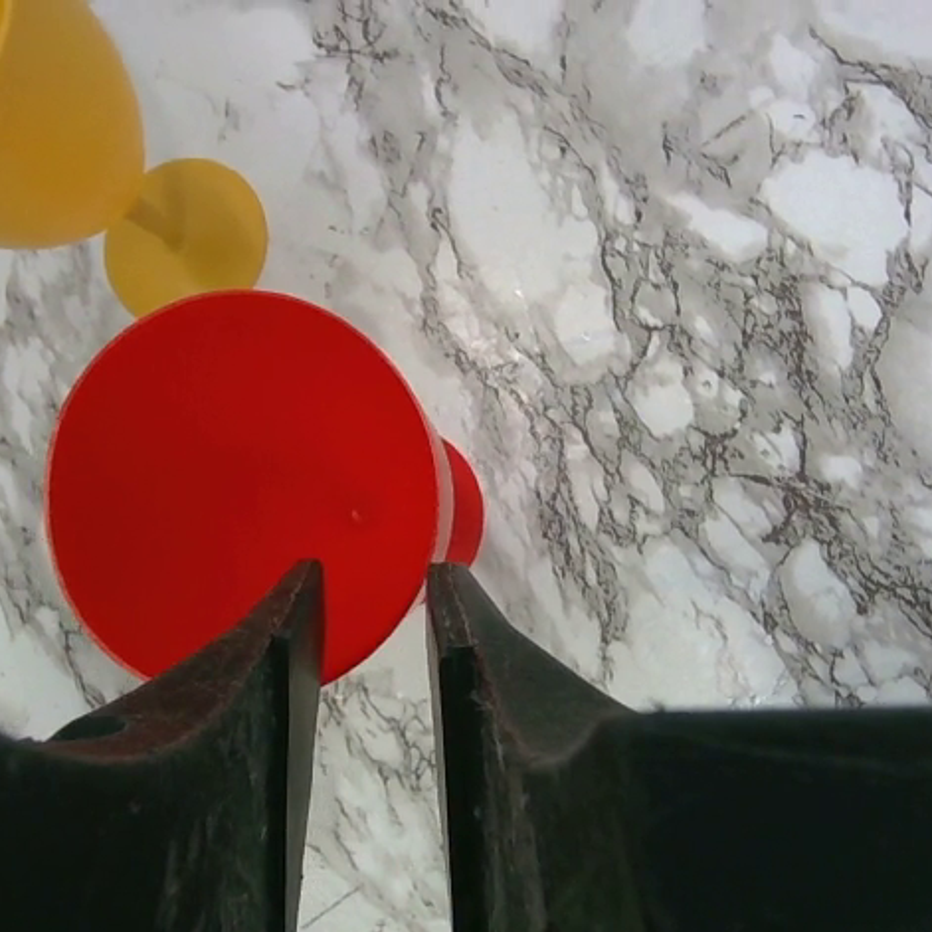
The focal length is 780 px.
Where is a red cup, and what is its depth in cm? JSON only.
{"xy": [238, 440], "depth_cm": 18.5}
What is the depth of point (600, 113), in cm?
30.9
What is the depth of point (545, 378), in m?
0.309
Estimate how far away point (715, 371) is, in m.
0.298
